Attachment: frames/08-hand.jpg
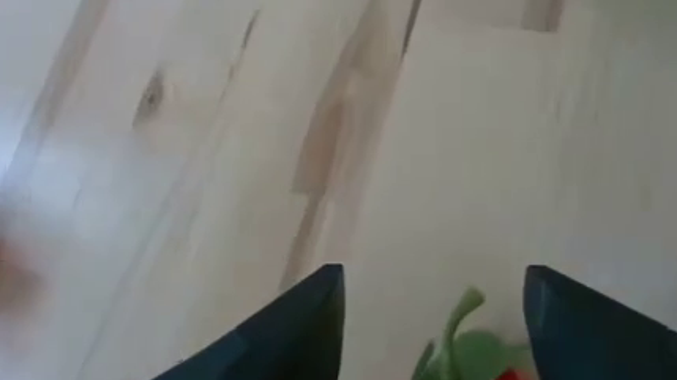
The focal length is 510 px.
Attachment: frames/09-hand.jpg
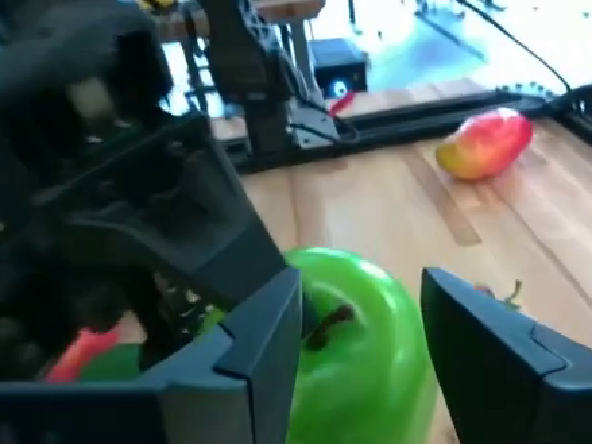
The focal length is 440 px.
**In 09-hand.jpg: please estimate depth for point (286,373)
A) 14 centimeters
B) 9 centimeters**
B

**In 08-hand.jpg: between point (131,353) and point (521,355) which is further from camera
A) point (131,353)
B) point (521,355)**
A

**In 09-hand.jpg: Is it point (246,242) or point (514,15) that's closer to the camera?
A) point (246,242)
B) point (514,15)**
A

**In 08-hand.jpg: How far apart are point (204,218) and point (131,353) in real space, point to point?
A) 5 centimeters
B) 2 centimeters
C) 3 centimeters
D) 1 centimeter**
A

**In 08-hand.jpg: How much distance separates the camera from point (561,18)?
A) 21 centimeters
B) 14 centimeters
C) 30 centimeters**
B

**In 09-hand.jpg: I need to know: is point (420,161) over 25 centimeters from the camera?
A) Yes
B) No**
A

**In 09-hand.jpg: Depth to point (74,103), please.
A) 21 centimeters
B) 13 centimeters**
B

